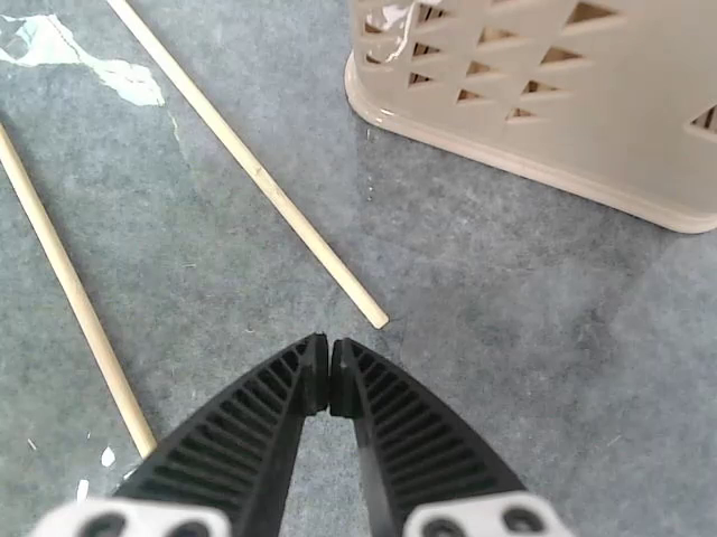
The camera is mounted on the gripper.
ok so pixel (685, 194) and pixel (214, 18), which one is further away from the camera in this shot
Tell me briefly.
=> Pixel (214, 18) is deeper.
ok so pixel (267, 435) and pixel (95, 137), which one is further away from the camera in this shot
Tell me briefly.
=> Pixel (95, 137) is deeper.
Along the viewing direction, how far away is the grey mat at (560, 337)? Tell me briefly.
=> Roughly 17.7 cm.
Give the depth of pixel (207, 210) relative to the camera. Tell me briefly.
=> Its depth is about 18.4 cm.
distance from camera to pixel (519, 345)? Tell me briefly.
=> It's about 17.7 cm away.
